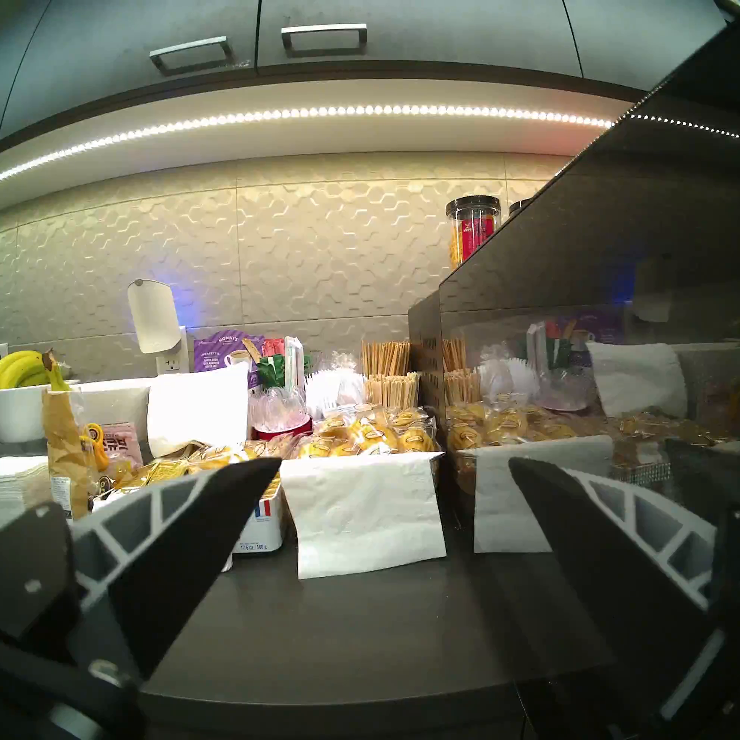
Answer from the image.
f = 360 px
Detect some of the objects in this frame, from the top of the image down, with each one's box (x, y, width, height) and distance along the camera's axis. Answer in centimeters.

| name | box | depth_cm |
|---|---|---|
| purple snack bag | [194, 329, 70, 60] | 74.3 |
| yellow banana | [41, 349, 30, 43] | 53.6 |
| white paper napkin | [147, 362, 102, 95] | 57.2 |
| brown paper bag | [42, 390, 55, 130] | 39.2 |
| yellow wrapped snack | [390, 407, 38, 21] | 54.4 |
| yellow wrapped snack | [313, 416, 35, 24] | 50.9 |
| yellow wrapped snack | [399, 424, 40, 28] | 47.4 |
| yellow wrapped snack | [354, 425, 45, 29] | 45.3 |
| yellow wrapped snack | [297, 438, 35, 21] | 47.5 |
| white paper napkin | [280, 452, 166, 127] | 39.2 |

